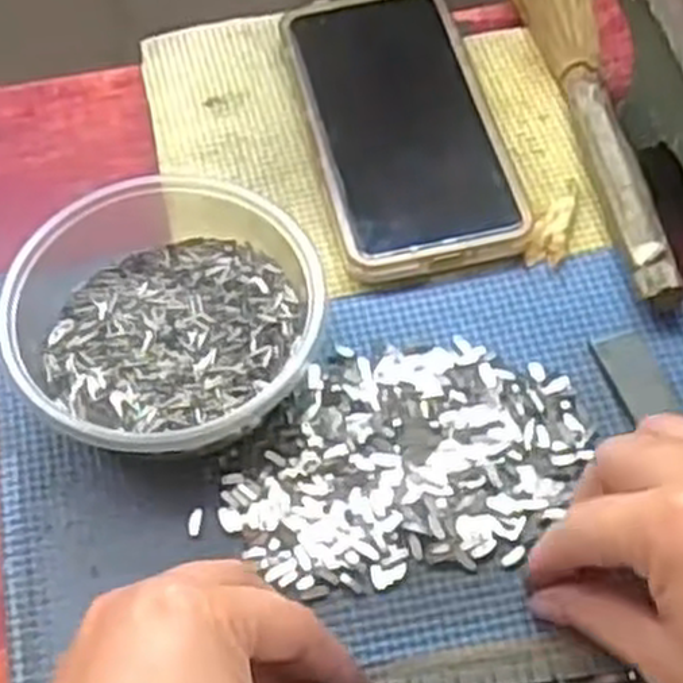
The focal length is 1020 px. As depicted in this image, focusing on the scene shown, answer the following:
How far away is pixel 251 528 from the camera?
35.4cm

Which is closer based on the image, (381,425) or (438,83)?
(381,425)

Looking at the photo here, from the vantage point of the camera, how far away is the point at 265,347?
1.207 feet

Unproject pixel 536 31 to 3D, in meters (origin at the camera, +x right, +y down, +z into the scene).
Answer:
(0.088, -0.141, 0.497)

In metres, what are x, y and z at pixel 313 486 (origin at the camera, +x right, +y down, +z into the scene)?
(-0.010, 0.052, 0.361)

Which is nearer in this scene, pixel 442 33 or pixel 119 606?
pixel 119 606

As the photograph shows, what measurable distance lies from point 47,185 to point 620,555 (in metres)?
0.308

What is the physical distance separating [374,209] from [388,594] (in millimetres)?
163

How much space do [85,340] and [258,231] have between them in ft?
0.253

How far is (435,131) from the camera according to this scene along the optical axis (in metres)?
0.453

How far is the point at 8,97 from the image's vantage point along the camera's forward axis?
0.499 meters

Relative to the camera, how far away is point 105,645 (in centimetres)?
25.3

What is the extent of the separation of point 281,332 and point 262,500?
0.061 metres

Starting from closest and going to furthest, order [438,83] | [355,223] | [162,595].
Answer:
[162,595] < [355,223] < [438,83]

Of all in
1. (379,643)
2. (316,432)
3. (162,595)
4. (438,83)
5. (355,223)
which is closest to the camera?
(162,595)

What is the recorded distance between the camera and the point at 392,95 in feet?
1.526

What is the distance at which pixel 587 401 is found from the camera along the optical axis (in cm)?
38.9

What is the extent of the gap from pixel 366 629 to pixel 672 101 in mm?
227

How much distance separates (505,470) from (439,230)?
0.109m

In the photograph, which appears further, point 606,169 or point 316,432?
point 606,169

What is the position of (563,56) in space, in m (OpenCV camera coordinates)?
(0.097, -0.125, 0.480)

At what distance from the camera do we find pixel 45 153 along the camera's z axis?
478 mm

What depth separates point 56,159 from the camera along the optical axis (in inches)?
18.73
